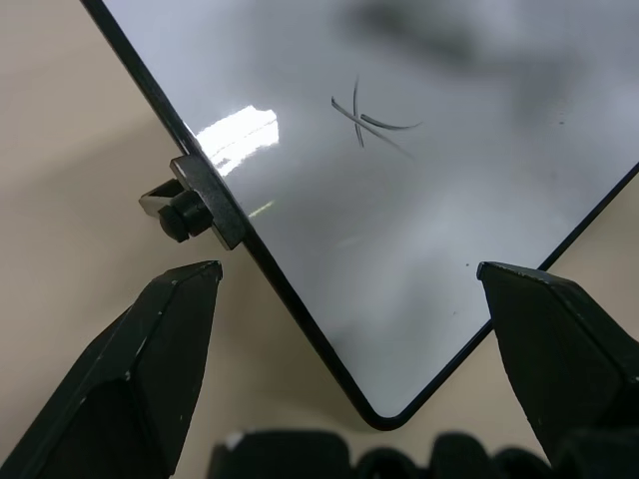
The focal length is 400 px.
> What is the distance between the camera and the point at (428, 168) (inches)? Round it.
6
> Depth estimate for the point at (544, 330), please. In inches, please. Round it.
3
> what is distance of the point at (461, 198) to the camera
In inches, please. Round it.
6
> Tell me: the point at (486, 284) or the point at (450, 188), which is nearer the camera?
point at (486, 284)
> Give me the depth of the point at (418, 216). In inches, please. Round it.
6
> Depth to the point at (365, 277), please. In inches, please. Round it.
5
> Quick check: how far is the point at (365, 277) from the point at (461, 198) (inches)? Round it.
2
